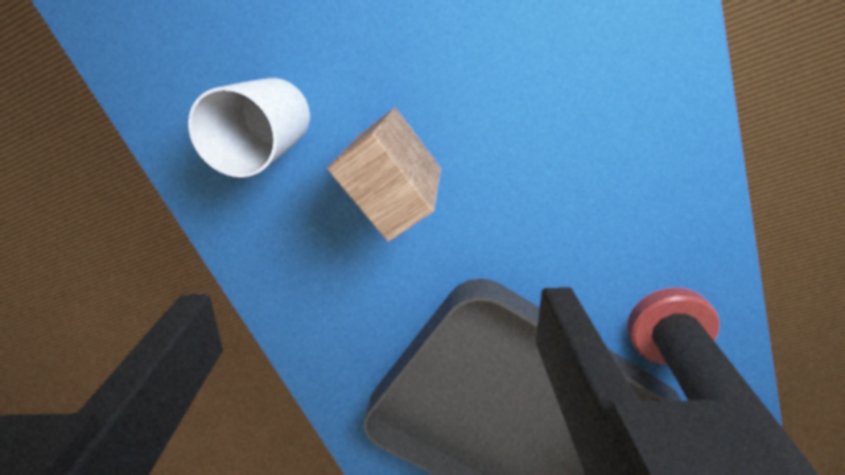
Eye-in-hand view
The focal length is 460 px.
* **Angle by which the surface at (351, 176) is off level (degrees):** 0 deg
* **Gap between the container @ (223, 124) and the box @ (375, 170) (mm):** 48 millimetres
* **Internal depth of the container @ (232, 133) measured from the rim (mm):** 89 millimetres
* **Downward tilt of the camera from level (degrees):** 65 deg
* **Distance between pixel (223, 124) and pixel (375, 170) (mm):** 169 millimetres
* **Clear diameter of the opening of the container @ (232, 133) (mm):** 67 millimetres
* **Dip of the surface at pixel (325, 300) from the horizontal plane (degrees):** 0 deg
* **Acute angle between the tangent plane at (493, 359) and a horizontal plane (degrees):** 0 deg
